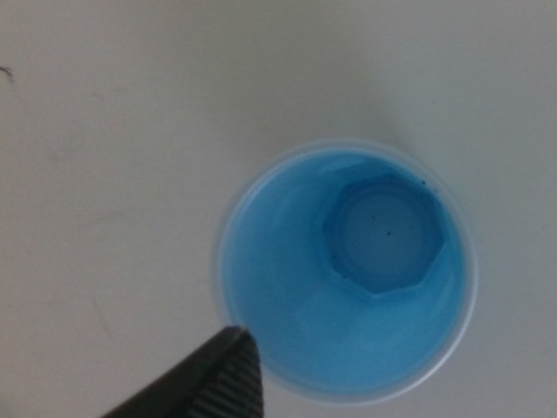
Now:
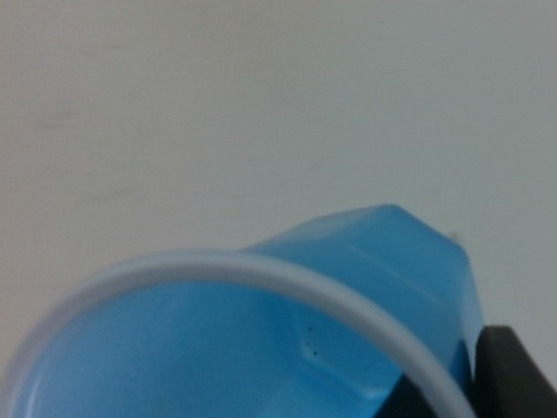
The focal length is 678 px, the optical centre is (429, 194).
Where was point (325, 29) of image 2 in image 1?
[268, 55]
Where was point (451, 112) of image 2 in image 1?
[389, 124]
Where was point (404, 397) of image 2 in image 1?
on the gripper
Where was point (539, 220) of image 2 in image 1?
[477, 218]
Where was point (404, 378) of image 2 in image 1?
on the gripper
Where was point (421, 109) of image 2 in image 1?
[361, 122]
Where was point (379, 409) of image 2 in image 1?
on the gripper
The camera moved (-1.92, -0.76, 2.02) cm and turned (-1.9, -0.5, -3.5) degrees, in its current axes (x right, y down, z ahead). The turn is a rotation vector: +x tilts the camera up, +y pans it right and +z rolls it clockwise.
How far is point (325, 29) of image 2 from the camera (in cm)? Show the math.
Match in image 1: (268, 55)
Lens distortion: small
Without the rotation = (268, 55) rotated by (1.9, 0.5, 3.5) degrees = (283, 22)
Parallax in x = 283 - 325 = -42 px
Pixels from centre = 283 - 429 = -146 px
Depth = (focal length · move right - pixels from centre · move ahead) / parallax = (678 · (-1.92) - (-146) · 2.02) / (-42) = (-1301.76 - (-294.92)) / (-42) = -1006.84 / (-42) = 24.0 cm
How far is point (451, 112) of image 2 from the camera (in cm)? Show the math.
Match in image 1: (389, 124)
Lens distortion: small
Without the rotation = (389, 124) rotated by (1.9, 0.5, 3.5) degrees = (400, 99)
Parallax in x = 400 - 451 = -51 px
Pixels from centre = 400 - 429 = -29 px
Depth = (focal length · move right - pixels from centre · move ahead) / parallax = (678 · (-1.92) - (-29) · 2.02) / (-51) = (-1301.76 - (-58.58)) / (-51) = -1243.18 / (-51) = 24.4 cm
